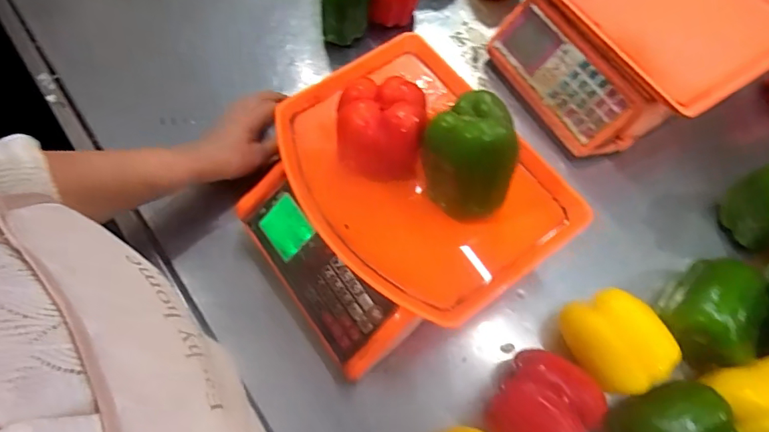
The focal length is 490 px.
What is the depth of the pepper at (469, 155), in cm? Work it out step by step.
Endpoints: (469, 91), (469, 220)
Physical size ≈ 11.5 cm
Size in pixels = 220 - 91 = 129 px
Distance from the camera = focal length * physical size / size in pixels = 490 * 11.5 / 129 = 43.7 cm
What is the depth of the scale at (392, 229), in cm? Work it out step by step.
Endpoints: (304, 318), (536, 152)
Physical size ≈ 30.2 cm
Size in pixels = sqrt((536 - 304)^2 + (318 - 152)^2) = 285 px
Distance from the camera = focal length * physical size / size in pixels = 490 * 30.2 / 285 = 51.9 cm
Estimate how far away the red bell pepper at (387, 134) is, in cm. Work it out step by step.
Endpoints: (389, 77), (388, 180)
Physical size ≈ 9.8 cm
Size in pixels = sqrt((389 - 388)^2 + (180 - 77)^2) = 103 px
Distance from the camera = focal length * physical size / size in pixels = 490 * 9.8 / 103 = 46.6 cm
